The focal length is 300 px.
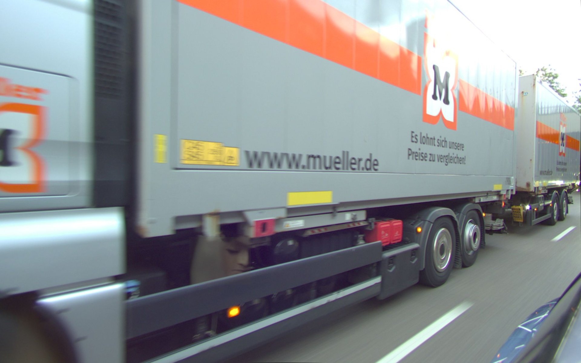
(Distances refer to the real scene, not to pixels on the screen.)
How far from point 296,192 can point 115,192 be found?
1.23 meters

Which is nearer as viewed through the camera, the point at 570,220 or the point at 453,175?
the point at 453,175

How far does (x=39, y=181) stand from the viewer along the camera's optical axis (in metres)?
1.31

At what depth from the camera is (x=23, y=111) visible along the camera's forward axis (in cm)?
129

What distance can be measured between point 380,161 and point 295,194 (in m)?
1.19

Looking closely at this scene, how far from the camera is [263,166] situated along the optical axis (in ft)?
6.92

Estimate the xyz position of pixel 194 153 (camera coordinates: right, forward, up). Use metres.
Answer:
(-0.54, 1.74, 0.14)

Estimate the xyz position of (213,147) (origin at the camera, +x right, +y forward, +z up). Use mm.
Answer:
(-436, 1785, 174)

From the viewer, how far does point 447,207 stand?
425cm

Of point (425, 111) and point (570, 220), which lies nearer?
point (425, 111)

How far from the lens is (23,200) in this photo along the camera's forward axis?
4.33ft

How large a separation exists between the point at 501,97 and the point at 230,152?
19.0 feet

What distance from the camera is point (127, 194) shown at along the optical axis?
1697 mm

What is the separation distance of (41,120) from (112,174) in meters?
0.36

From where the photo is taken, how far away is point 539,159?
753 centimetres

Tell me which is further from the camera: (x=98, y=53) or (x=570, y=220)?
(x=570, y=220)

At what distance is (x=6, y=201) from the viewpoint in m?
1.28

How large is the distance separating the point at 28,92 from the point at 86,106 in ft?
0.79

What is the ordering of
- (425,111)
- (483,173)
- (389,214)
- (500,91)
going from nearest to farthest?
(425,111)
(389,214)
(483,173)
(500,91)

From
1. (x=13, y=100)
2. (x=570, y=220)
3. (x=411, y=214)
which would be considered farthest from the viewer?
(x=570, y=220)

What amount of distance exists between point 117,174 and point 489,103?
5780 mm

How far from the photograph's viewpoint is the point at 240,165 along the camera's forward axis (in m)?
1.98

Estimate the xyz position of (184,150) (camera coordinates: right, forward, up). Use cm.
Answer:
(-61, 180, 16)
